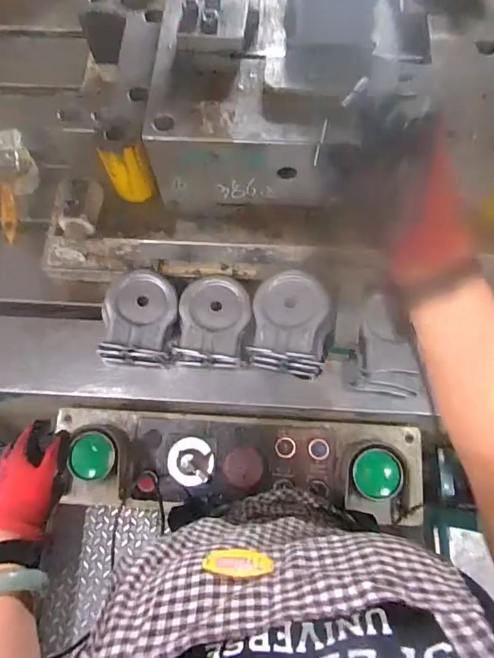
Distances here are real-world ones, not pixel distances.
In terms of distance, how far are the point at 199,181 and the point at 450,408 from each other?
1.192ft

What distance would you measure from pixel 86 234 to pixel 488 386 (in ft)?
1.581

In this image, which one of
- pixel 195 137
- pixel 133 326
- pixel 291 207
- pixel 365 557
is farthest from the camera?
pixel 133 326

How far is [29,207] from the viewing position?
0.752 meters

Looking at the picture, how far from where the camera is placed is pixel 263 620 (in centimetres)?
26.1

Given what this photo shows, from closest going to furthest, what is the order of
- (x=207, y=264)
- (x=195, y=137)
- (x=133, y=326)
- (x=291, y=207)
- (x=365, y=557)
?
(x=365, y=557) < (x=195, y=137) < (x=291, y=207) < (x=133, y=326) < (x=207, y=264)

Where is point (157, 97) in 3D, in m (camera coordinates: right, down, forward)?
(-0.096, -0.249, 0.486)

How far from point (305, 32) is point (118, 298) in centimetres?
39.4

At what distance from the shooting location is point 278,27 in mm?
533

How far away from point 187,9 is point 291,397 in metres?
0.510

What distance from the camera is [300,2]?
0.483 m

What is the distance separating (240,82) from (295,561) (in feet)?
1.519

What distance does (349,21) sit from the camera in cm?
47.2

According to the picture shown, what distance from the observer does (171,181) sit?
534mm

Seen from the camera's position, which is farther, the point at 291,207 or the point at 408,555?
the point at 291,207

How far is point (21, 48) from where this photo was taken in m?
0.918

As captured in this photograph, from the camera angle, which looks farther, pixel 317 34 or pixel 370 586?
pixel 317 34

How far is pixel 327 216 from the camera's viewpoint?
0.535m

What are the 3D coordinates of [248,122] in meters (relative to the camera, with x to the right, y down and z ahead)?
(0.002, -0.215, 0.469)

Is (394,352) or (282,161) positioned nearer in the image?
(282,161)

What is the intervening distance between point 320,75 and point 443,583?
1.544 ft

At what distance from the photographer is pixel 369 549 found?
0.302 m

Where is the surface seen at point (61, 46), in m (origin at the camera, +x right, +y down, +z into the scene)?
(-0.381, -0.580, 0.925)
